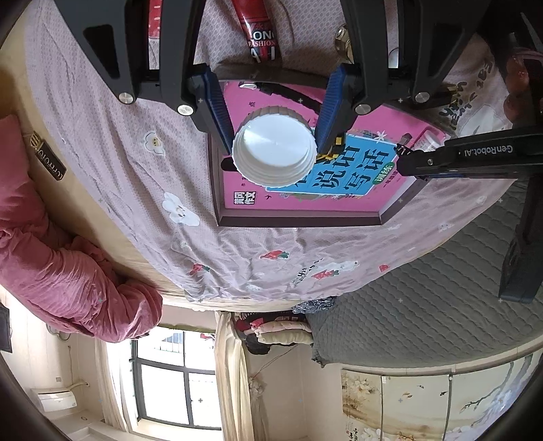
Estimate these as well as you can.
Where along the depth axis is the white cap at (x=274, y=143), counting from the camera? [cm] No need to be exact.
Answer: about 12 centimeters
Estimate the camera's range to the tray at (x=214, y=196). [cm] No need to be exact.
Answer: about 26 centimeters
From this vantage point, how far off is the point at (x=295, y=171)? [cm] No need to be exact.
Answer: about 13 centimeters
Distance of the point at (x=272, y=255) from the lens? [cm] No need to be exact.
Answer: about 52 centimeters
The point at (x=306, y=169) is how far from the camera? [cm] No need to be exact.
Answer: about 13 centimeters
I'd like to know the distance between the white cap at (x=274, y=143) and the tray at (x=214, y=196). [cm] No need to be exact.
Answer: about 16 centimeters
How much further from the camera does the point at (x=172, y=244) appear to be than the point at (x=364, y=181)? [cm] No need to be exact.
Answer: about 13 centimeters
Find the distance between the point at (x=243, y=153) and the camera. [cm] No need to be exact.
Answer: about 12 centimeters
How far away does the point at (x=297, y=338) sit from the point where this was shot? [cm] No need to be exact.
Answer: about 163 centimeters
